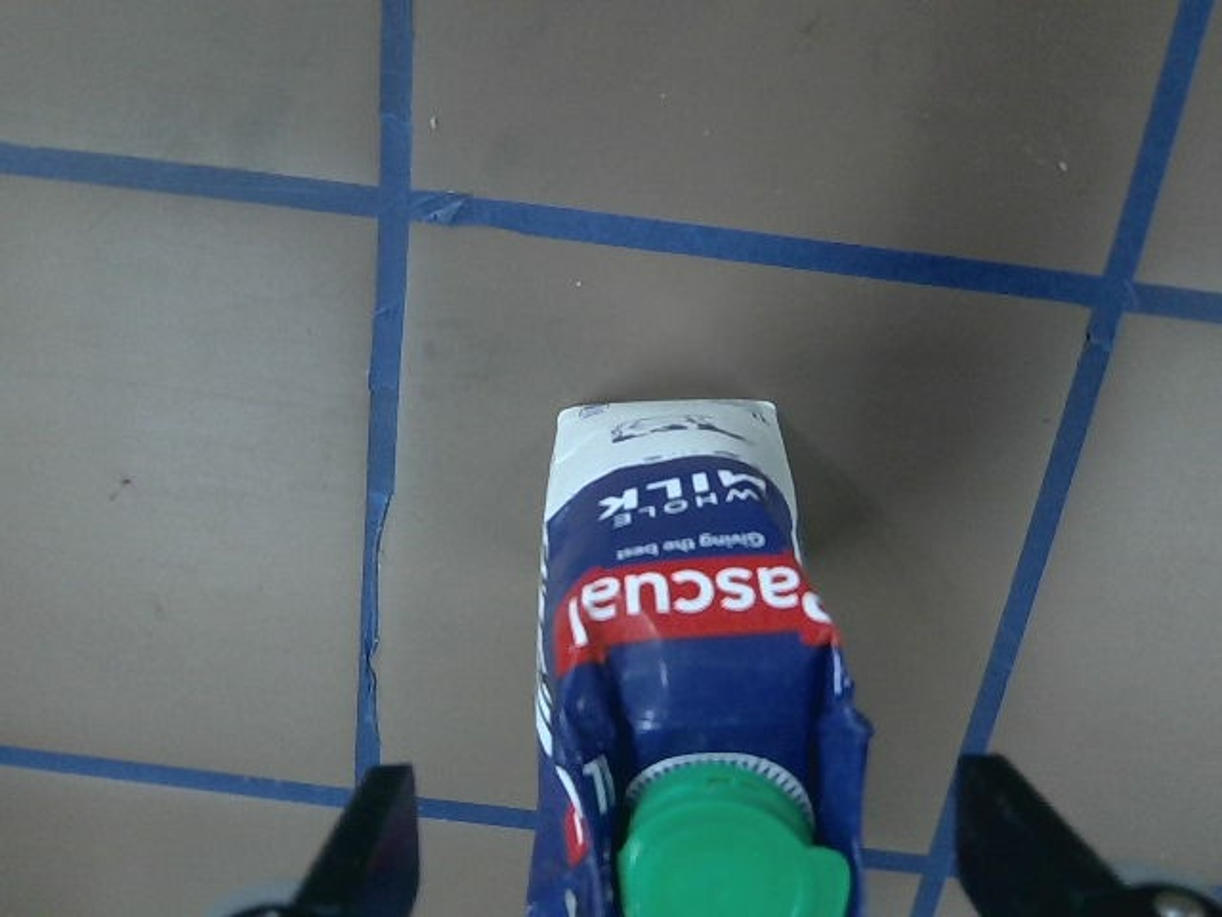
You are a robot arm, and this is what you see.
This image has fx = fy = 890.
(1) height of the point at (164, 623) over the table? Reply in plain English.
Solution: The point at (164, 623) is 0.000 m above the table.
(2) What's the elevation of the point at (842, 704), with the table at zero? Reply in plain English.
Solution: The point at (842, 704) is 0.176 m above the table.
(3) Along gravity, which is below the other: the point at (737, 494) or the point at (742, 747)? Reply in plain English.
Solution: Of the point at (737, 494) and the point at (742, 747), the point at (737, 494) is lower.
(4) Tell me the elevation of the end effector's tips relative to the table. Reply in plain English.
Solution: The tool tip's height over the table is 0.164 m.
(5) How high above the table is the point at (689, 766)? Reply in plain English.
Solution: Measured up from the table, the point at (689, 766) is at 0.180 m.
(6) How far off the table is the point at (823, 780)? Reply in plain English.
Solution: Relative to the table, the height of the point at (823, 780) is 0.180 m.
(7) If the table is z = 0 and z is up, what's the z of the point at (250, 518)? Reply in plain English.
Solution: Measured up from the table, the point at (250, 518) is at 0.000 m.
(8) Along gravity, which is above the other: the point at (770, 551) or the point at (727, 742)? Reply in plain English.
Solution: The one that's higher is the point at (727, 742).
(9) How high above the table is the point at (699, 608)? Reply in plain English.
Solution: Relative to the table, the height of the point at (699, 608) is 0.164 m.
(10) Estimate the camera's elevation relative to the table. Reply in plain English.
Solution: The camera is 0.297 m above the table.
